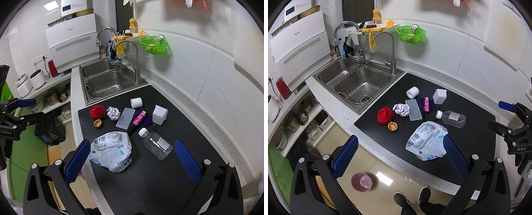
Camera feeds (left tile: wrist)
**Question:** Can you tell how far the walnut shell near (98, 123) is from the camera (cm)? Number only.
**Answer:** 41.3

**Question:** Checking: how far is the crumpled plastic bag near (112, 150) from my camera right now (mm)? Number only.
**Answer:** 298

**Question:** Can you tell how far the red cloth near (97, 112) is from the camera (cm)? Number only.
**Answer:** 39.6

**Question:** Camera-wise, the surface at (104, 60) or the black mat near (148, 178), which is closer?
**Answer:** black mat near (148, 178)

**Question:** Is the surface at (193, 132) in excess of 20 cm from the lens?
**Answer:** yes

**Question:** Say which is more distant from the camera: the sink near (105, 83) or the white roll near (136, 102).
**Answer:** sink

